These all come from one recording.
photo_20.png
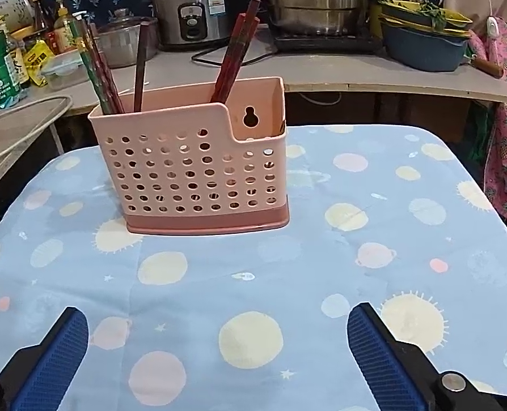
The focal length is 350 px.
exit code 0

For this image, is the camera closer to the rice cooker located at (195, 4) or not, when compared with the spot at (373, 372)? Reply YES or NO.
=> NO
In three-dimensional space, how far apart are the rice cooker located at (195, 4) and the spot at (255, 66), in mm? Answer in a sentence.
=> Between the rice cooker located at (195, 4) and the spot at (255, 66), the distance is 269 mm.
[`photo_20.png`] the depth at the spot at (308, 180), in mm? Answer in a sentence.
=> The spot at (308, 180) sits 441 mm from the camera.
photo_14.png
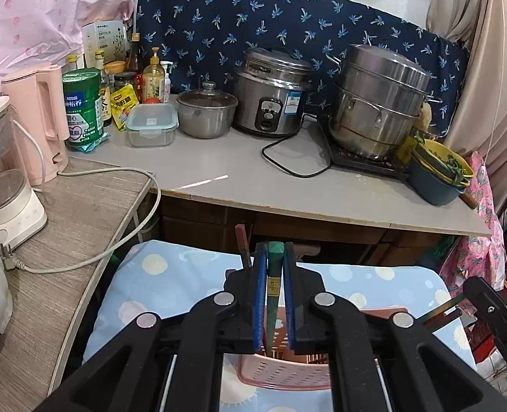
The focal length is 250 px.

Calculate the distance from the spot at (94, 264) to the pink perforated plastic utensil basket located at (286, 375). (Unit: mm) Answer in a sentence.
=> From the spot at (94, 264) to the pink perforated plastic utensil basket located at (286, 375) it is 304 mm.
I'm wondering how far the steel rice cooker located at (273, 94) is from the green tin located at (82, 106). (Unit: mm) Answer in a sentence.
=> Measured point to point, the green tin located at (82, 106) and the steel rice cooker located at (273, 94) are 534 mm apart.
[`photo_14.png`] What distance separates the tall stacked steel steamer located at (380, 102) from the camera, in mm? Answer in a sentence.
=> The z-distance from the camera to the tall stacked steel steamer located at (380, 102) is 580 mm.
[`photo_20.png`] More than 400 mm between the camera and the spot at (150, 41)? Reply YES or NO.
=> YES
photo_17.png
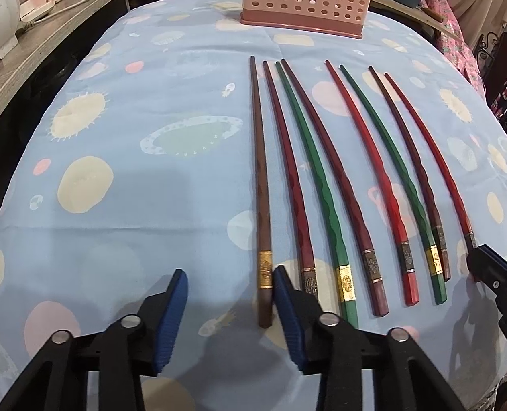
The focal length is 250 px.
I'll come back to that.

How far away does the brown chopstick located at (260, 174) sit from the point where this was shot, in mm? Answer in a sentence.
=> Seen from the camera, the brown chopstick located at (260, 174) lies at a depth of 155 mm.
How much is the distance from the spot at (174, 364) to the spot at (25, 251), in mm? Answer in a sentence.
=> The spot at (174, 364) and the spot at (25, 251) sit about 131 mm from each other.
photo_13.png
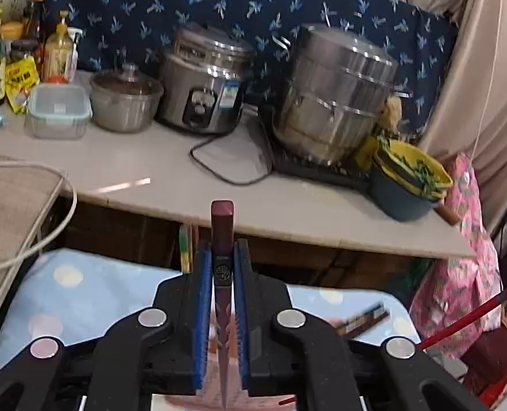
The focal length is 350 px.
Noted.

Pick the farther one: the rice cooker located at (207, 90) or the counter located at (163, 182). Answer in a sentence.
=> Checking the rice cooker located at (207, 90) against the counter located at (163, 182), the farther from the camera turns out to be the rice cooker.
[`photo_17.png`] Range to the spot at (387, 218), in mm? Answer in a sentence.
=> Seen from the camera, the spot at (387, 218) lies at a depth of 147 mm.
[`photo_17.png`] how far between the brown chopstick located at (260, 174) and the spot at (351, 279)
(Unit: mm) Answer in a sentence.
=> The spot at (351, 279) lies at a distance from the brown chopstick located at (260, 174) of about 84 mm.
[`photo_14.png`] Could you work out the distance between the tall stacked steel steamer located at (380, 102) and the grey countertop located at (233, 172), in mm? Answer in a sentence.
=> The distance from the tall stacked steel steamer located at (380, 102) to the grey countertop located at (233, 172) is 441 mm.
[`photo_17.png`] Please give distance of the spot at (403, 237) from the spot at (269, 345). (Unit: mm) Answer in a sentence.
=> The spot at (403, 237) and the spot at (269, 345) sit about 105 mm from each other.
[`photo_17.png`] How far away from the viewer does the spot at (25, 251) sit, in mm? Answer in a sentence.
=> Measured from the camera, the spot at (25, 251) is 116 mm away.
